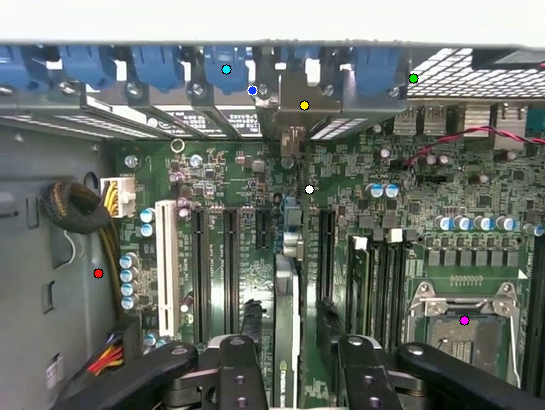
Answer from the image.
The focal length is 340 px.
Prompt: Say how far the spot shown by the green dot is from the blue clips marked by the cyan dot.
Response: 91mm

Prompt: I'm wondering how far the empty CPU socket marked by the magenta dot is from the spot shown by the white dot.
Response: 137mm

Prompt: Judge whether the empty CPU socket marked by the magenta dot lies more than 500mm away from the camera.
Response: no

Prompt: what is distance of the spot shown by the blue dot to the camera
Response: 105mm

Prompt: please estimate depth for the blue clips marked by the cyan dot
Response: 92mm

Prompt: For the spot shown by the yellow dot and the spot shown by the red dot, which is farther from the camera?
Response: the spot shown by the red dot

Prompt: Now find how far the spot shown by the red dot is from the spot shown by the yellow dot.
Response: 172mm

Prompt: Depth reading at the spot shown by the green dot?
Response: 142mm

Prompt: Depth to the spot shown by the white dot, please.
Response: 215mm

